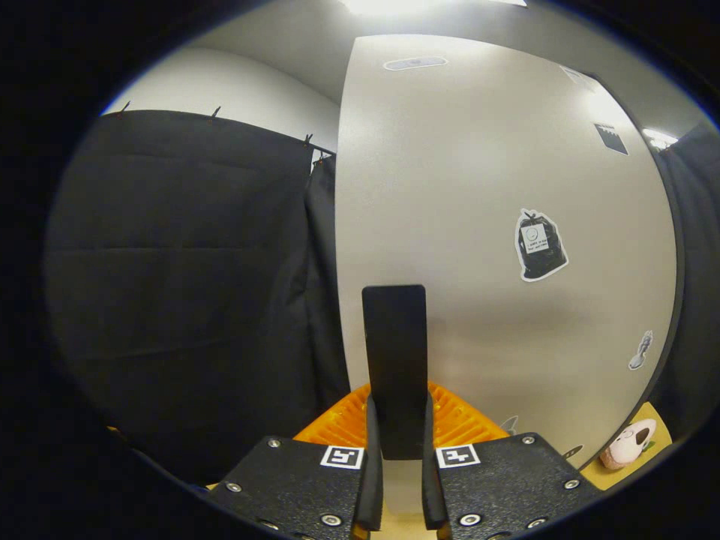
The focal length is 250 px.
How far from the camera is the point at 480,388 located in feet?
0.492

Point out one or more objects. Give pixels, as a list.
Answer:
- pink plush toy (631, 442)

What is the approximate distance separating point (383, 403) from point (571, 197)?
8.35 inches

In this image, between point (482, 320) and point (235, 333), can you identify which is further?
point (235, 333)

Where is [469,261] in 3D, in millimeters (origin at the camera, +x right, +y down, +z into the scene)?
(77, -7, 156)

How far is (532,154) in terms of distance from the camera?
0.132 metres

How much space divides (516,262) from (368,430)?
152 mm

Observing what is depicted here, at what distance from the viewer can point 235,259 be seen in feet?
1.483

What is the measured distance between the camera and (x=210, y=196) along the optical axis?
1.302 feet

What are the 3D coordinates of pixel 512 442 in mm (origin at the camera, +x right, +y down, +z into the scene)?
(54, 75, 54)

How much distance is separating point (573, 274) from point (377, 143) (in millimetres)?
202

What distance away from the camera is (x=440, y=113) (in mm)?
163

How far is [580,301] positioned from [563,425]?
0.142 metres

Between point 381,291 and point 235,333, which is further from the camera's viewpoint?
point 235,333

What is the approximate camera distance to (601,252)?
0.371ft

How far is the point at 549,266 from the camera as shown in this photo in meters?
0.133

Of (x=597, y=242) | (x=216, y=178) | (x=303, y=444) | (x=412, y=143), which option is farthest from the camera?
(x=216, y=178)

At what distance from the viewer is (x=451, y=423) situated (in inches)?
3.42
